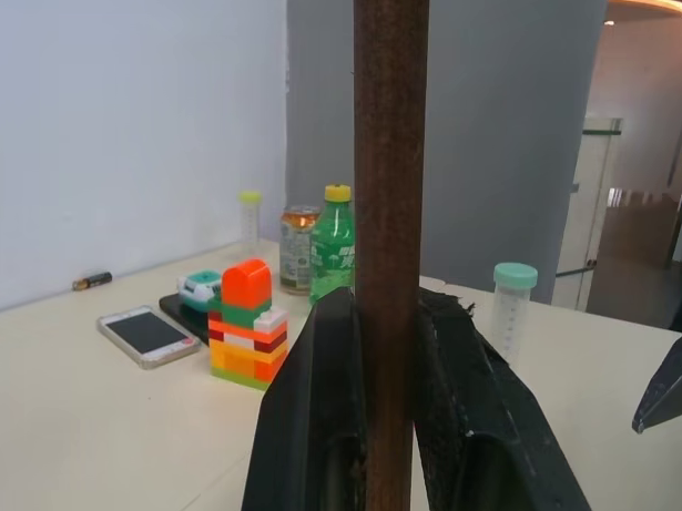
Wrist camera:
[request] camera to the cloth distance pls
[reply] I can't tell, because I don't see any cloth.
[request] Along the viewing direction, how far away is the spot at pixel x=460, y=364?
[reply] 6.7 cm, roughly.
[request] How far away from the viewer does the wooden pole sit?
[reply] Close to 7.8 cm.
